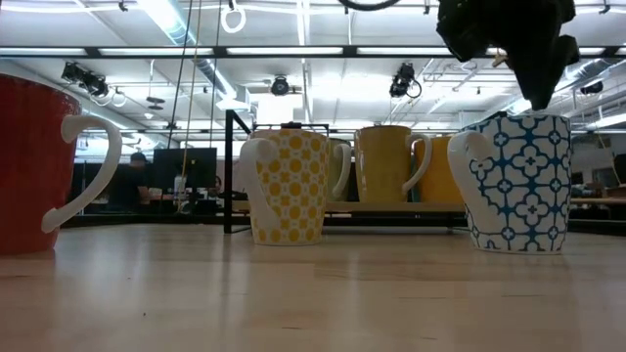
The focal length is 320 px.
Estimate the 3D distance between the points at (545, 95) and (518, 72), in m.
0.041
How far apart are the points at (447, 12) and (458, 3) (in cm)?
1.2
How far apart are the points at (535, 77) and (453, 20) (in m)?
0.104
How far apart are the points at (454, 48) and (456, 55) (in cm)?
1.2
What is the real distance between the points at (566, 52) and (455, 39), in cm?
10.3
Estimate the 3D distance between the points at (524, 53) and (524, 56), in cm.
0.3
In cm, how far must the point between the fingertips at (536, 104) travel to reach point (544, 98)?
1.7
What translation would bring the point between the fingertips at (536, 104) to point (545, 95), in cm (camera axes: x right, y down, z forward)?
1.4, -1.0, 0.8
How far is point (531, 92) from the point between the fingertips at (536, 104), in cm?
1.9
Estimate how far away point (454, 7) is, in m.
0.335
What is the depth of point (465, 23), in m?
0.343
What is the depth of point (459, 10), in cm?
33.1
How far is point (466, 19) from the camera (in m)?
0.338
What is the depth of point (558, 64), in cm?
31.1
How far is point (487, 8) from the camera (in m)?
0.324
